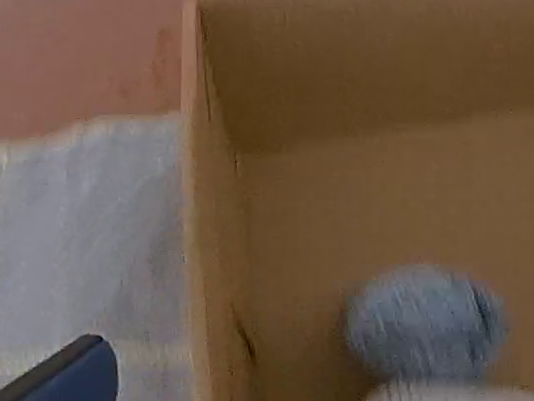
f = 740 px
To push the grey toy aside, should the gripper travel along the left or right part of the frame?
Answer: Right
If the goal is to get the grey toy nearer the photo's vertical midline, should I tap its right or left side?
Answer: Right
